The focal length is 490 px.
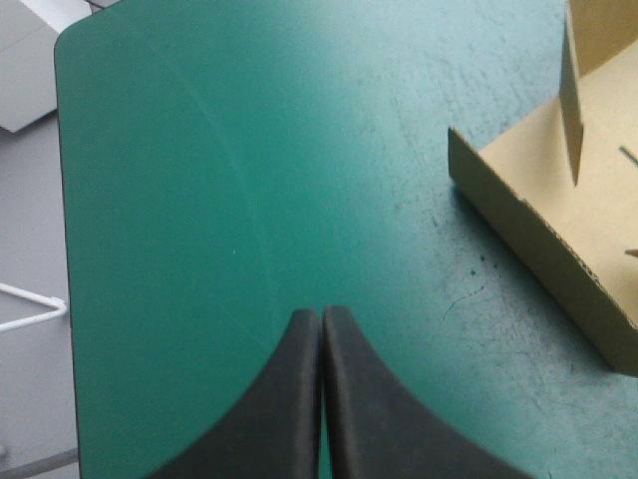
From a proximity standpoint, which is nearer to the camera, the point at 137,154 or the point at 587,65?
the point at 587,65

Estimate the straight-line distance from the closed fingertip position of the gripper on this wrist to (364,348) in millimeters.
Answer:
27

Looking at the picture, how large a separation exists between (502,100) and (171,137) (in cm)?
31.1

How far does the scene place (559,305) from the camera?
34.7cm

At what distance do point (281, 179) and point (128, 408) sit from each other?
0.233 meters

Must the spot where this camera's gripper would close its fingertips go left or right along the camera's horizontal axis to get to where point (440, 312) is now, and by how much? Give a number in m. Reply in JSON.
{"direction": "right", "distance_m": 0.092}

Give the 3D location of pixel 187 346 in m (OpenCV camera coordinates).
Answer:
(-0.107, 0.111, 0.416)

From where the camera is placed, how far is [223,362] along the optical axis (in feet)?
1.324

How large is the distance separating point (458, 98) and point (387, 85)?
6.4 cm

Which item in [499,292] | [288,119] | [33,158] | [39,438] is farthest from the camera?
[33,158]

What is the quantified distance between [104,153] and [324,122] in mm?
236

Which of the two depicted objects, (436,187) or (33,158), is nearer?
(436,187)

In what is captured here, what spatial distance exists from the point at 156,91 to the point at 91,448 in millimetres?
342

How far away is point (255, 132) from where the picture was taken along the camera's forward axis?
468 mm

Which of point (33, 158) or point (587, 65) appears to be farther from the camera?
point (33, 158)

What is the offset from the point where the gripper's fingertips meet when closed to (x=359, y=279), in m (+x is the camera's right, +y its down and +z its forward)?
(0.034, 0.020, 0.273)

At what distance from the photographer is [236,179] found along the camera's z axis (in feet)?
1.500

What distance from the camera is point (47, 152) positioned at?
1.798m

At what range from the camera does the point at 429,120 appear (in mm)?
422

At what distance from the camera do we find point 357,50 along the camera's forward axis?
46.7cm

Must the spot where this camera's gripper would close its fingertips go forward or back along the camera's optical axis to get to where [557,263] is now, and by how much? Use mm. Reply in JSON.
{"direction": "forward", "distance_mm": 182}

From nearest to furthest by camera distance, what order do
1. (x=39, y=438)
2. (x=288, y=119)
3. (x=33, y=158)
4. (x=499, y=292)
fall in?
1. (x=499, y=292)
2. (x=288, y=119)
3. (x=39, y=438)
4. (x=33, y=158)

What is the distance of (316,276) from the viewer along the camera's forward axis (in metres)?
0.404

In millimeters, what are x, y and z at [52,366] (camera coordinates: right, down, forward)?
(-768, 445, 1459)

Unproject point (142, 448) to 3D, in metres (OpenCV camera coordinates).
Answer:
(-0.139, 0.188, 0.400)

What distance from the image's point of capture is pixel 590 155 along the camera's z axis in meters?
0.373

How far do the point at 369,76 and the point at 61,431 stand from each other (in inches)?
55.33
